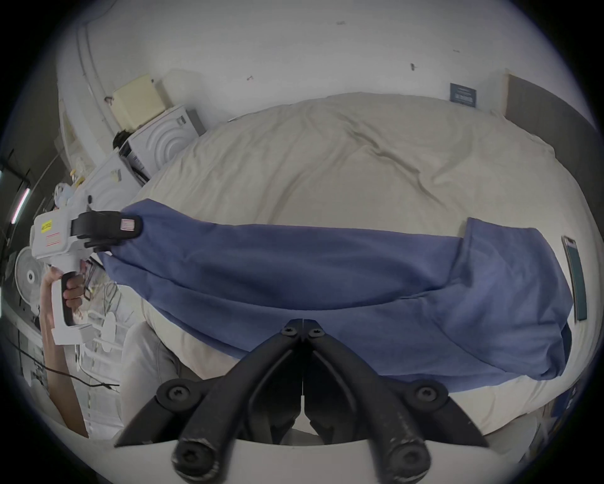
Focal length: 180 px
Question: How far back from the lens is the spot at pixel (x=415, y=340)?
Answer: Roughly 10.2 centimeters from the viewpoint.

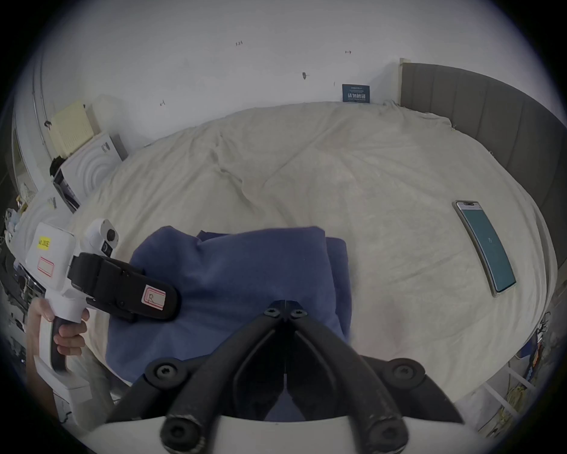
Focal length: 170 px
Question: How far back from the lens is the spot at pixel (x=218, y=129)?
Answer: Roughly 59.4 centimeters from the viewpoint.

